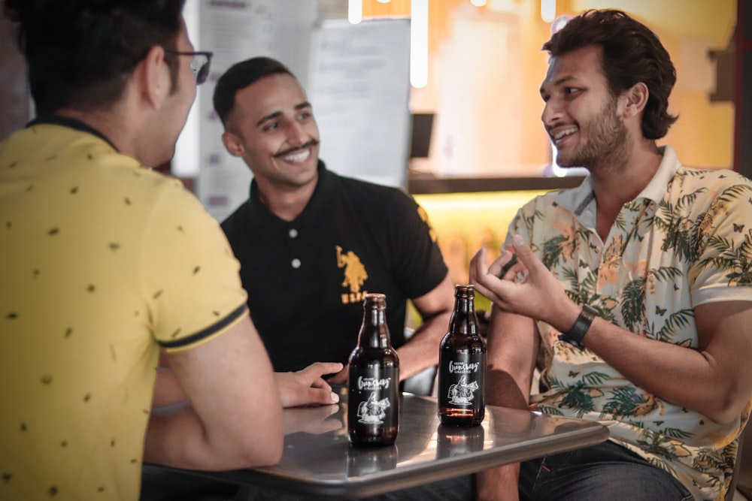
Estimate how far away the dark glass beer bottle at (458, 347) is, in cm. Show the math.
Edge pixels: (465, 285), (460, 427)
Physical size ≈ 27.5 cm
Apparent size = √((465 − 460)² + (427 − 285)²) = 142 px
Focal length ≈ 850 px
Depth = focal length × physical size / apparent size = 850 × 27.5 / 142 = 164.6 cm
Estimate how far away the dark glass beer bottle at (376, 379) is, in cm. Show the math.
Edge pixels: (373, 293), (373, 447)
Physical size ≈ 26.1 cm
Apparent size = 447 − 293 = 154 px
Depth = focal length × physical size / apparent size = 850 × 26.1 / 154 = 144.1 cm
